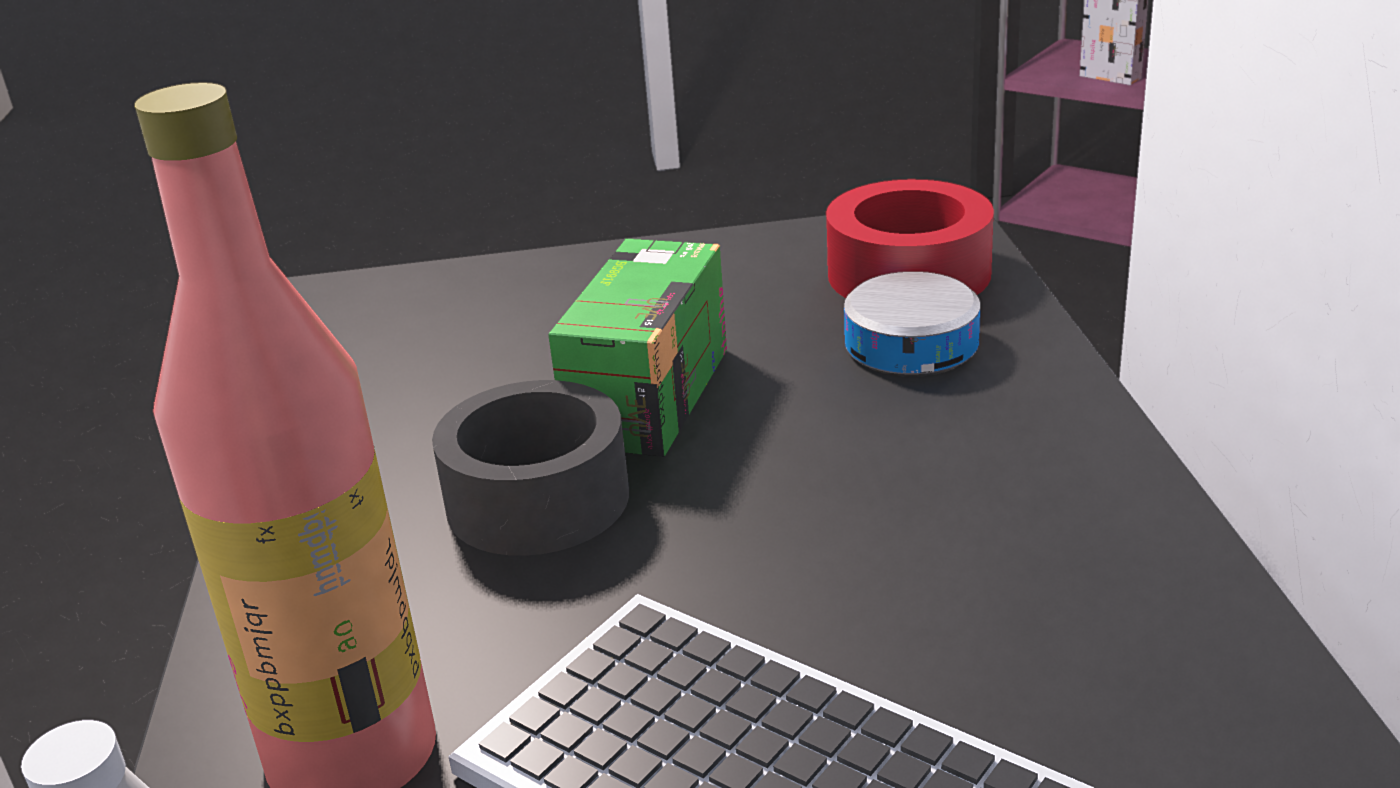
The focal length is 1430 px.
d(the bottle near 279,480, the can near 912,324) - 455 mm
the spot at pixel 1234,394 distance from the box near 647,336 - 466 mm
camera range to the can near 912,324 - 872 mm
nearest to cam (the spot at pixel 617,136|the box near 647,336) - the box near 647,336
